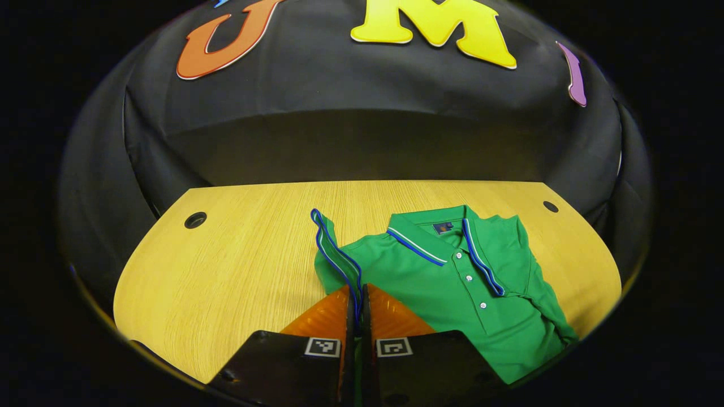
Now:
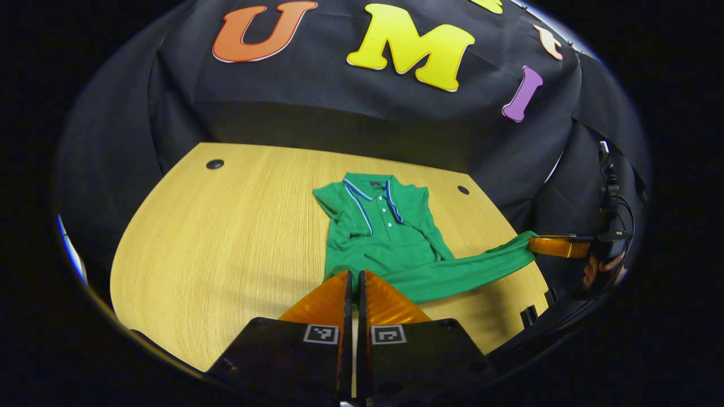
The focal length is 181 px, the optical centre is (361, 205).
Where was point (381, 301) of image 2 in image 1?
on the gripper
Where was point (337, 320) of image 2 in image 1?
on the gripper
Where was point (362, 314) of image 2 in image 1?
on the gripper
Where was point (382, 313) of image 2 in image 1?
on the gripper
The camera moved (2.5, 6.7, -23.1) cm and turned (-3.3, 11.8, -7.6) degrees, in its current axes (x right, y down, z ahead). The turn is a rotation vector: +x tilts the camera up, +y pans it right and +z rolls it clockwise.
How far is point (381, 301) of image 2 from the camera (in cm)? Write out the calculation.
Same point in image 1: it moves with the camera, so can't triangulate
Depth by eye ≈ 9.7 cm
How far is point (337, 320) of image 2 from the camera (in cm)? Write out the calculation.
Same point in image 1: it moves with the camera, so can't triangulate
Depth by eye ≈ 7.6 cm
